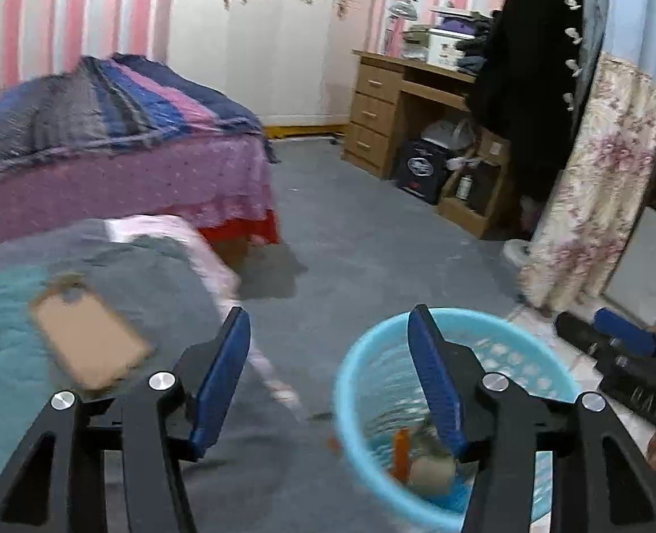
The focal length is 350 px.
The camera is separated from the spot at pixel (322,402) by 80.9 cm.
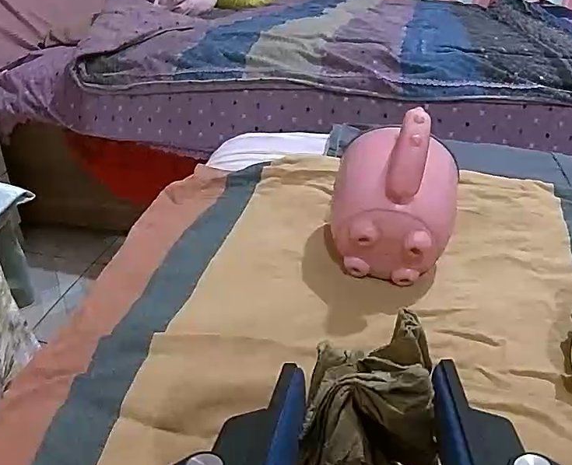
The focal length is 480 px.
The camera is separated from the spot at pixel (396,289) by 26.5 cm.
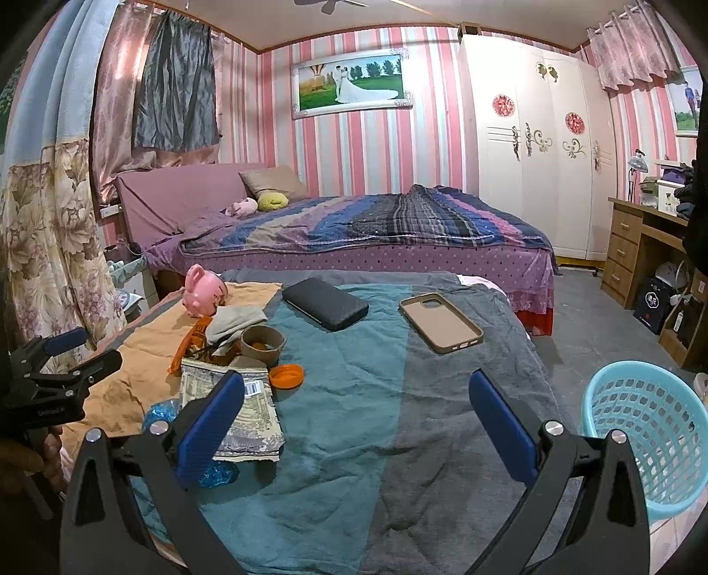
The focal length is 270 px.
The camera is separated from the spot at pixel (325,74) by 230.9 cm.
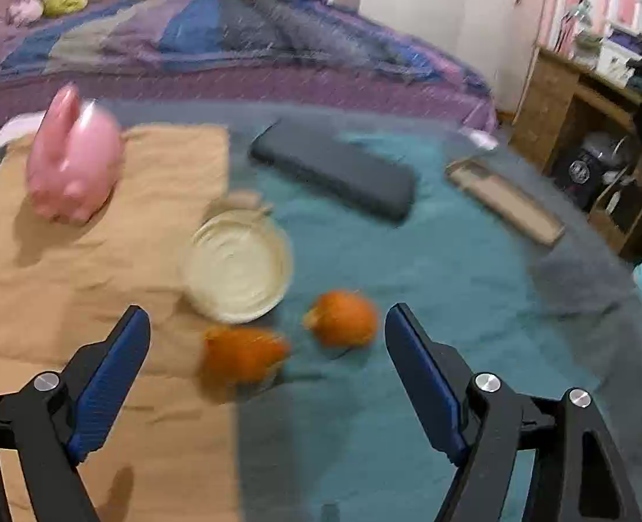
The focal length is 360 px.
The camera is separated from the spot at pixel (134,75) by 65.6 cm.
